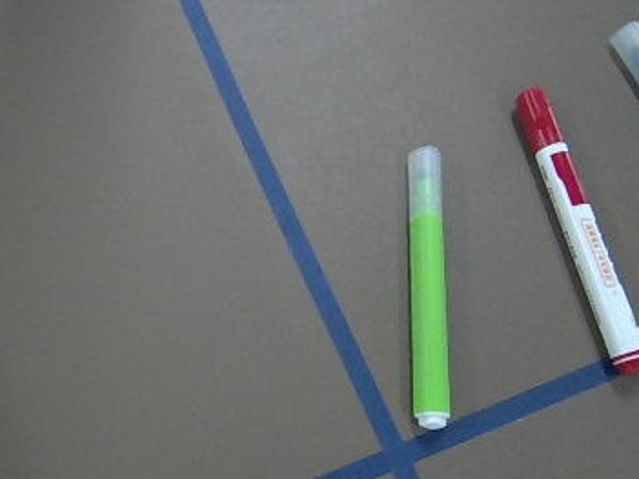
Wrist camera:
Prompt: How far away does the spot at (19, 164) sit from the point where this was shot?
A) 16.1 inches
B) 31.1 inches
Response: A)

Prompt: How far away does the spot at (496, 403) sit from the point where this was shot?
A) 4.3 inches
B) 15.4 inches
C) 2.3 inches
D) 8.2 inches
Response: B)

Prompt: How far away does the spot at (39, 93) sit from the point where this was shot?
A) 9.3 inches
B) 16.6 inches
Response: B)

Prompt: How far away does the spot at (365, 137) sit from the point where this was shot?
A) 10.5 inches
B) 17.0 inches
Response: B)

